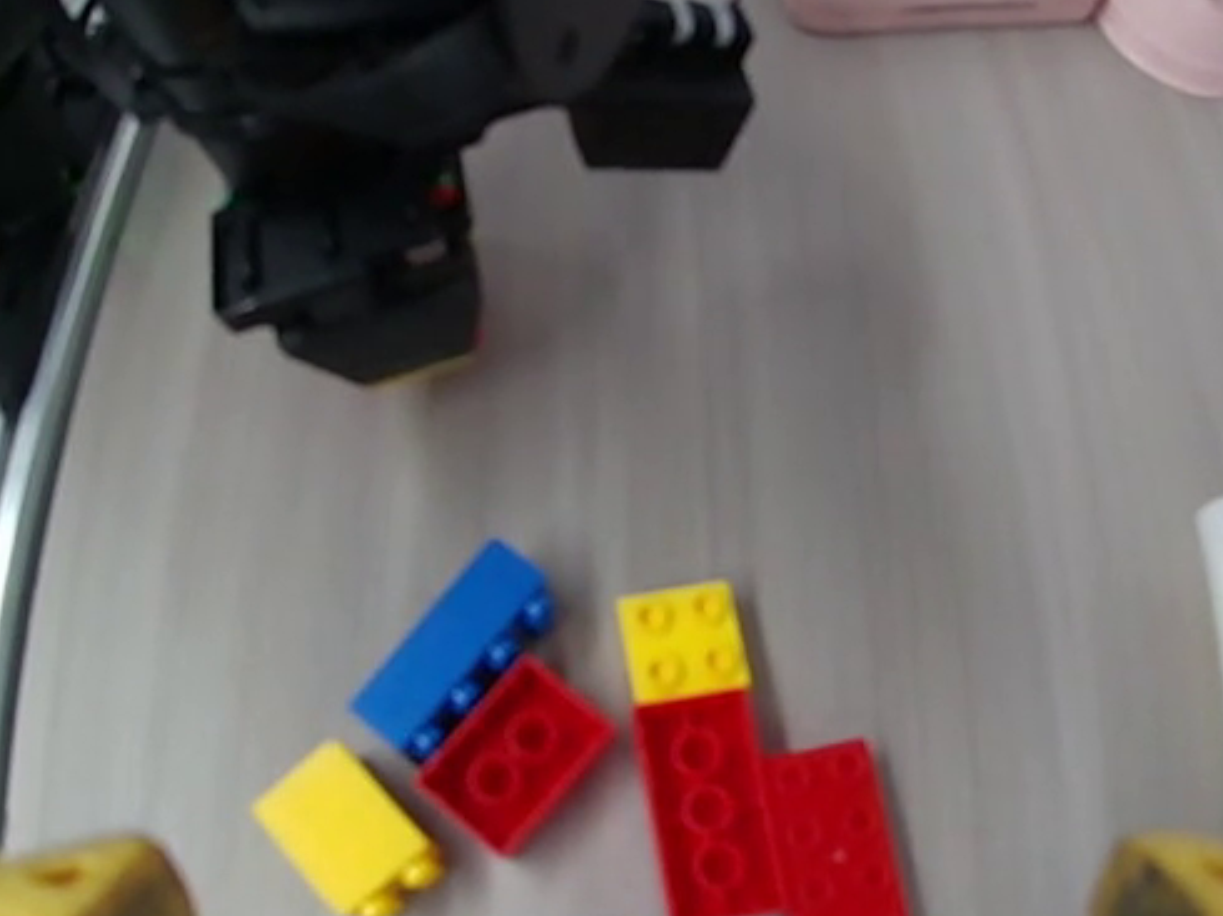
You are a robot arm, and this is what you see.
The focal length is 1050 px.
For the blue brick at [492, 612], the width is 2.5 centimeters.
The distance between the lens and the red lego at [527, 740] is 27.5 centimeters.
The estimated depth of the yellow lego at [328, 812] from the camera is 24.7 centimeters.
